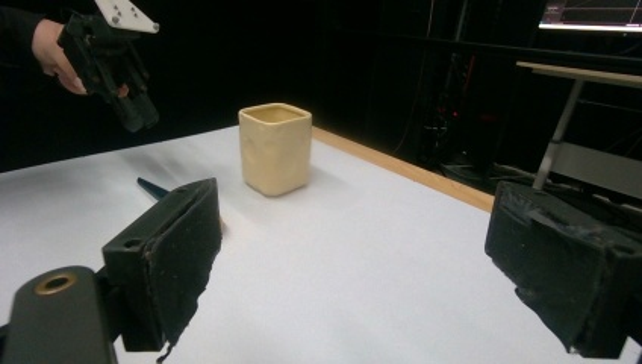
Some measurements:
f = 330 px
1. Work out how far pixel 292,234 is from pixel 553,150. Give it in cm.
152cm.
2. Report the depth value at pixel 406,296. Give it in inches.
12in.
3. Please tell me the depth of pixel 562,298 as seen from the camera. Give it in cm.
7cm.
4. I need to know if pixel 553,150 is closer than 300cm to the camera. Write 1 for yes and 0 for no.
1
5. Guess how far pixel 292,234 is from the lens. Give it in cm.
39cm.
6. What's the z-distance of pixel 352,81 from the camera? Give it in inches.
66in.
